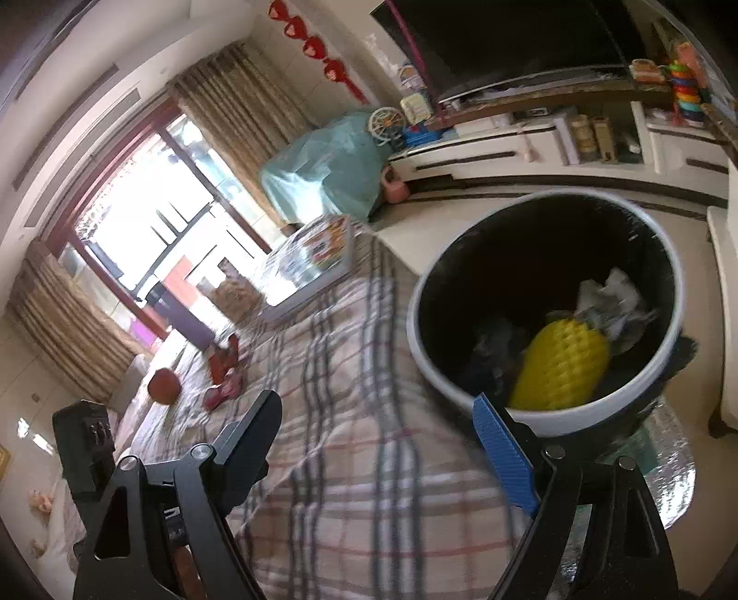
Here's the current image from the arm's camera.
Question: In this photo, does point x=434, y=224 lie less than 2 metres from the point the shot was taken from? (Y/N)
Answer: Y

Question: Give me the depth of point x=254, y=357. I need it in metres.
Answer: Seen from the camera, point x=254, y=357 lies at a depth of 0.376 metres.

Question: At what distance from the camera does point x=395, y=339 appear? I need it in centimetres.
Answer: The camera is separated from point x=395, y=339 by 22.6 centimetres.

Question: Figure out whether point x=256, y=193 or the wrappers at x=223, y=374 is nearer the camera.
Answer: Between the wrappers at x=223, y=374 and point x=256, y=193, the lens is nearest to the wrappers at x=223, y=374.

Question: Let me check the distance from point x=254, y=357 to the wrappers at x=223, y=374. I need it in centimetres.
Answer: distance from point x=254, y=357 to the wrappers at x=223, y=374 is roughly 7.6 centimetres

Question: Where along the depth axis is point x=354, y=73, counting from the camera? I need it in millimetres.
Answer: The depth of point x=354, y=73 is 1455 millimetres.

